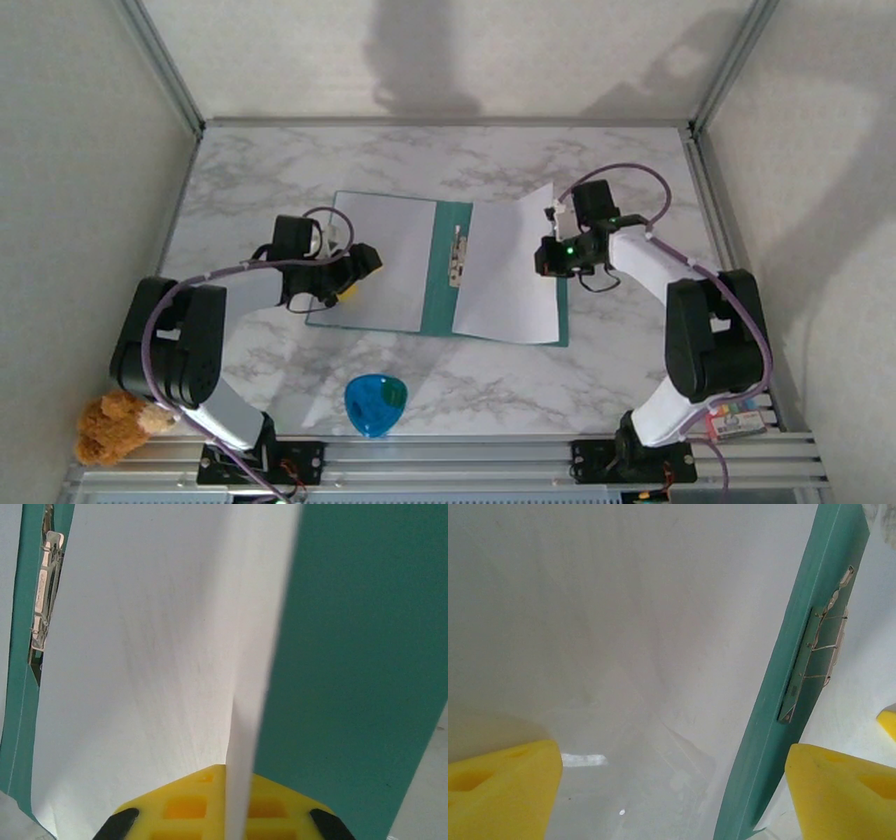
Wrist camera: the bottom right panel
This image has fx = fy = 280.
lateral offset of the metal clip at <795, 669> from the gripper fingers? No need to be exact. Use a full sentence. Measured sideways from the fingers, the position of the metal clip at <795, 669> is 0.10 meters to the right.
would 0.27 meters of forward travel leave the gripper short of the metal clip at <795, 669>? nope
